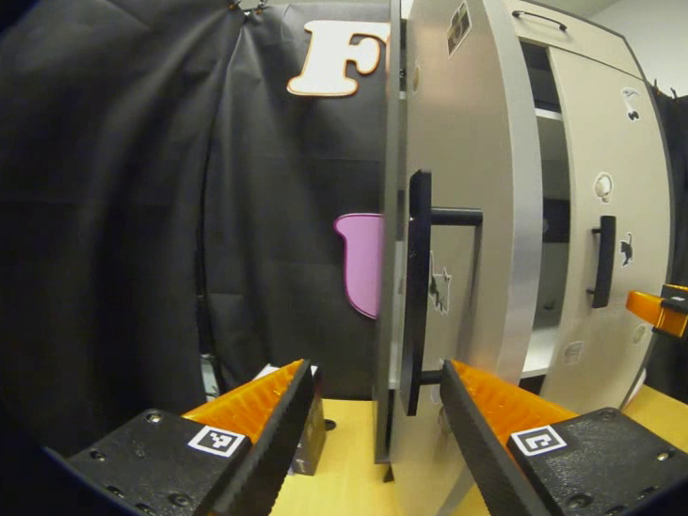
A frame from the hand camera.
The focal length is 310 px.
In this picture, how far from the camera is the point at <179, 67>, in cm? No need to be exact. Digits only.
44
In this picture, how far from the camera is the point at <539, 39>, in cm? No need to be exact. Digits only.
28
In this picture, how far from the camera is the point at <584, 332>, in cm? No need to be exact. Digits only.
32
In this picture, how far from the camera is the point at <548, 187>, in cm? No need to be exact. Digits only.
58
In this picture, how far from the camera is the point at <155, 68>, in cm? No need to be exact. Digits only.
38
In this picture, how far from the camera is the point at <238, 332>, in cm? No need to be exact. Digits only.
71
